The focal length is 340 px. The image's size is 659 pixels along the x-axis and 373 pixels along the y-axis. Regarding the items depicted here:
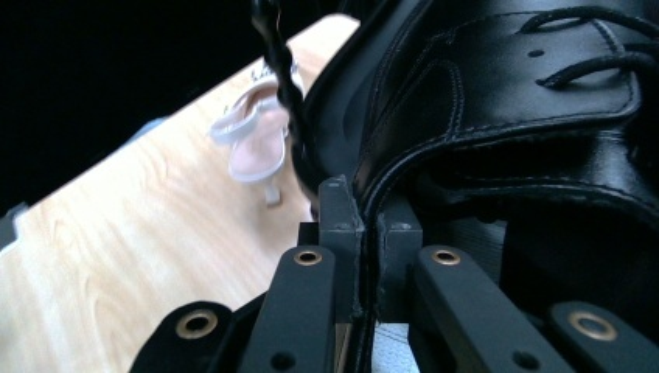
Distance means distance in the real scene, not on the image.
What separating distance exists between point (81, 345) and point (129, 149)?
229 mm

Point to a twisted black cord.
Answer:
(283, 80)

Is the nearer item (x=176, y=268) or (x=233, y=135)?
(x=233, y=135)

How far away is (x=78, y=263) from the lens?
13.25 inches

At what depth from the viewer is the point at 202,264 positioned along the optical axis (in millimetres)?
316

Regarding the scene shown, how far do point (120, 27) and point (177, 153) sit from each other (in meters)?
0.612

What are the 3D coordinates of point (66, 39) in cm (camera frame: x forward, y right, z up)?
(74.7, -58.5, 32.7)

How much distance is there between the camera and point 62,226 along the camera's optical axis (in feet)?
1.201

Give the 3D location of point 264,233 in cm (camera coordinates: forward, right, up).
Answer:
(32.5, -6.1, -4.6)

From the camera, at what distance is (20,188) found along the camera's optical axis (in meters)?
0.818

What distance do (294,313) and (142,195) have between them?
37.8cm

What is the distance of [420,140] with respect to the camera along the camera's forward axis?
8.6 centimetres

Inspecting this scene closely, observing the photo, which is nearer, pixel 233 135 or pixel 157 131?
pixel 233 135

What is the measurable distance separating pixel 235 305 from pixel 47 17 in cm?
80.7

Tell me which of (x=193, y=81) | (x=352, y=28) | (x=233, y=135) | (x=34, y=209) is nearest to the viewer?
(x=233, y=135)

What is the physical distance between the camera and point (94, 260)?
1.100 ft

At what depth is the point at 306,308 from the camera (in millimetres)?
58

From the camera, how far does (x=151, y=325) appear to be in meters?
0.290
